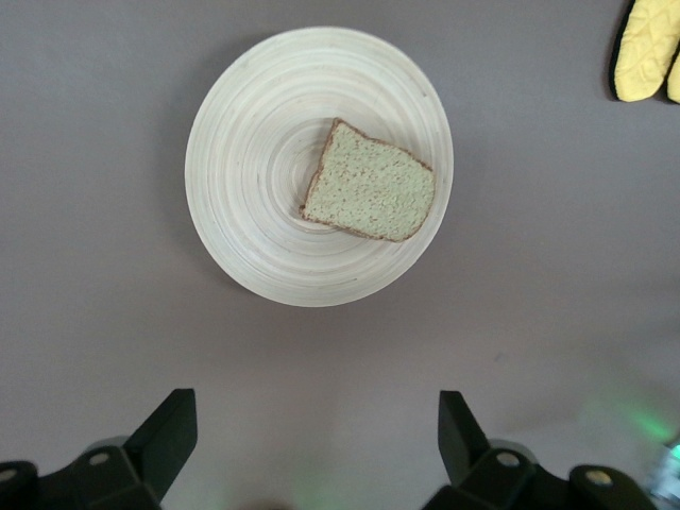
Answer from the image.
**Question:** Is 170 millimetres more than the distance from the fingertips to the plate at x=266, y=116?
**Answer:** No.

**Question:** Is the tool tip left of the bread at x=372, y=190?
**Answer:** Yes.

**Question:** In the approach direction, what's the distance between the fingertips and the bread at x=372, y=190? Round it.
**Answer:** 33 centimetres.

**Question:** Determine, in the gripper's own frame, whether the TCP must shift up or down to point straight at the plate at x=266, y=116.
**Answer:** Up.

